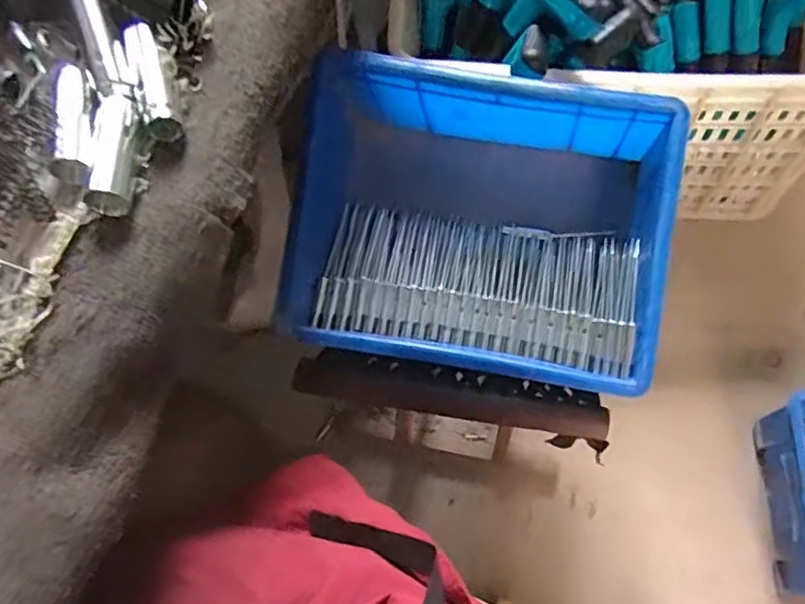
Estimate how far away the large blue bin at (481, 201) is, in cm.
59.8
